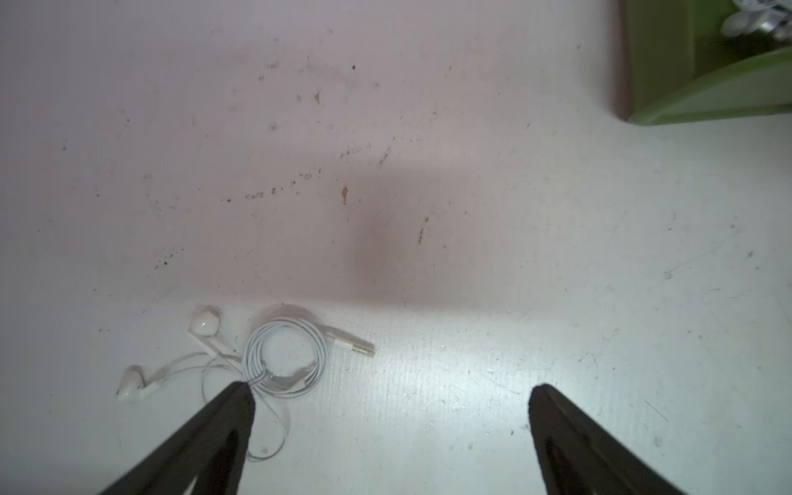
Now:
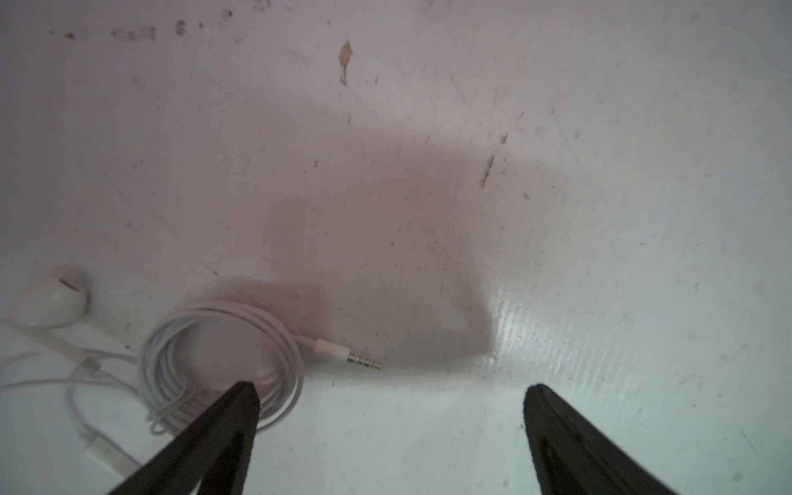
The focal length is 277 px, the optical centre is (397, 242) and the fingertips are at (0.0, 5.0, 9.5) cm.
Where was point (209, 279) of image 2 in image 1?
[279, 307]
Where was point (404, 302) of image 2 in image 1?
[384, 312]
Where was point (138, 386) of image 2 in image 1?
[242, 371]
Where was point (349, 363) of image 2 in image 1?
[354, 353]
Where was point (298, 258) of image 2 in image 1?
[325, 291]
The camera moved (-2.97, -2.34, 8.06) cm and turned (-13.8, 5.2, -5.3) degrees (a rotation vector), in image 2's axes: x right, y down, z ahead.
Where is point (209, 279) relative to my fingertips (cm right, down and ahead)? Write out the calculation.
In image 1: (279, 307)
Lens distortion: small, but non-square pixels can throw off triangulation
Depth: about 9.5 cm
Right of the camera = (x - centre x) * depth / focal length = (209 - 397) * 9.5 / 277 = -6.4 cm
Down from the camera = (y - centre y) * depth / focal length = (279 - 242) * 9.5 / 277 = 1.3 cm
Offset = (right, down, depth) - fingertips = (-6.4, 1.3, 9.5) - (0.0, 5.0, 9.5) = (-6.4, -3.7, 0.0) cm
Between the fingers? no
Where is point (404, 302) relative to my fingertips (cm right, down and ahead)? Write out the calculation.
In image 1: (384, 312)
Lens distortion: small
Without the rotation = (384, 312) rotated by (13.8, -5.2, 5.3) degrees = (356, 242)
Parallax in y = 242 - 302 = -60 px
Pixels from centre = 242 - 242 = 0 px
Depth = (focal length * move down - pixels from centre * move ahead) / parallax = (277 * (-2.34) - 0 * 8.06) / (-60) = (-648.18 - 0) / (-60) = -648.18 / (-60) = 10.8 cm
Right of the camera = (x - centre x) * depth / focal length = (404 - 397) * 10.8 / 277 = 0.3 cm
Down from the camera = (y - centre y) * depth / focal length = (302 - 242) * 10.8 / 277 = 2.3 cm
Offset = (right, down, depth) - fingertips = (0.3, 2.3, 10.8) - (0.0, 5.0, 9.5) = (0.3, -2.7, 1.3) cm
Between the fingers? no
